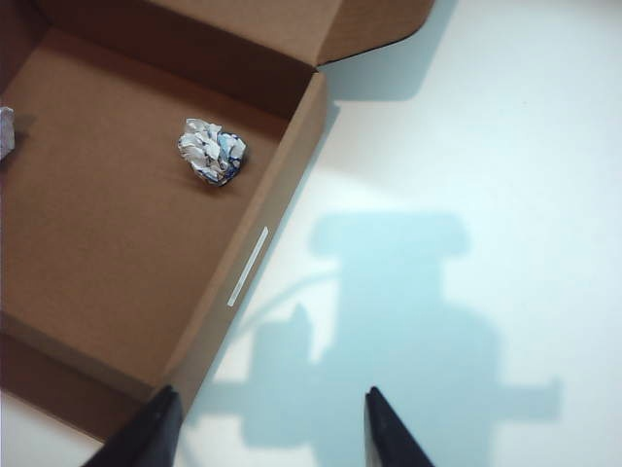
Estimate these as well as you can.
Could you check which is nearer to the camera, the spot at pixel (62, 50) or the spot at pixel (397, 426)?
the spot at pixel (397, 426)
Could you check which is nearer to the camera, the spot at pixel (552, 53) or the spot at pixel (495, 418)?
the spot at pixel (495, 418)
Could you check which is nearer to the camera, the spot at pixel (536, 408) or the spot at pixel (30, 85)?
the spot at pixel (536, 408)
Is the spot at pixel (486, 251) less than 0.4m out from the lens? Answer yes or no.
yes
